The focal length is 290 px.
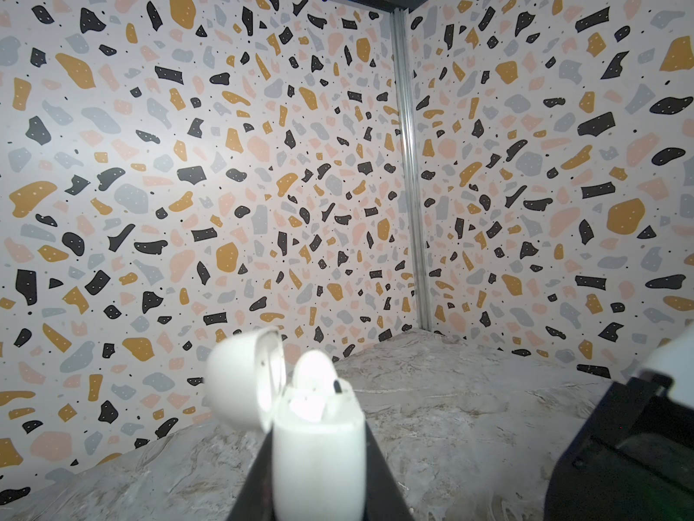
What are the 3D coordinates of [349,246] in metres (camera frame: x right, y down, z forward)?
(0.004, -0.036, 0.880)

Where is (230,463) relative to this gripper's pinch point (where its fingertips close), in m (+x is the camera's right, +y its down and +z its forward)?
(-0.195, 0.279, 0.389)

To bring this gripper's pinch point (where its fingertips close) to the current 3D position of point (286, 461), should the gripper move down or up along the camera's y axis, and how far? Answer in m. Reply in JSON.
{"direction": "up", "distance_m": 0.018}

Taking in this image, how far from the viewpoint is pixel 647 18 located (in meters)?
0.594

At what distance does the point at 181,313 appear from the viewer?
23.97 inches

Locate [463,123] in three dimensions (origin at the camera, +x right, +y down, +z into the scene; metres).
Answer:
(0.316, -0.351, 0.867)

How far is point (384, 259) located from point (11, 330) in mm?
880

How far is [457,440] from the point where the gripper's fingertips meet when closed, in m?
0.503

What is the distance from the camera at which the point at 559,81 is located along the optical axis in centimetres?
70.0

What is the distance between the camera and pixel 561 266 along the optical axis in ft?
2.440

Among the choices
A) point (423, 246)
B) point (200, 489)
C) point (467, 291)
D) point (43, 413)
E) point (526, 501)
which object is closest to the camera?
point (526, 501)

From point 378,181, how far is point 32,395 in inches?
36.61

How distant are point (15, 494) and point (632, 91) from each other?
4.331 feet

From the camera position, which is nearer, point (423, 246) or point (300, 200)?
point (300, 200)

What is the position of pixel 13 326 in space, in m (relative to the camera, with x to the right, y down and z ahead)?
(-0.581, 0.105, 0.445)

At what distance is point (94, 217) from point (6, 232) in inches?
4.91

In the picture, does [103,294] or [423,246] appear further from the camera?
[423,246]

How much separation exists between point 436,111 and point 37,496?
122.0cm

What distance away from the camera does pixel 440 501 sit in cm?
39.1

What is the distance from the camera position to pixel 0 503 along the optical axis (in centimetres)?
42.7

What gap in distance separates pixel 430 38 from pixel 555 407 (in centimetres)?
91.7

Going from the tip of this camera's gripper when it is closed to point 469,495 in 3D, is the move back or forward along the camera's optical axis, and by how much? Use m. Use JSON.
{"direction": "forward", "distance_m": 0.307}

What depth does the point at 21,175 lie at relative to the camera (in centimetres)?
44.8

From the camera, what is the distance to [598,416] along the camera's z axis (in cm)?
16.7

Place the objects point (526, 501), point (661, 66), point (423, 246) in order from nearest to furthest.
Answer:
1. point (526, 501)
2. point (661, 66)
3. point (423, 246)

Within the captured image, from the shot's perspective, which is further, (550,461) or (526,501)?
(550,461)

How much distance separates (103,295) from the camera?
52.3cm
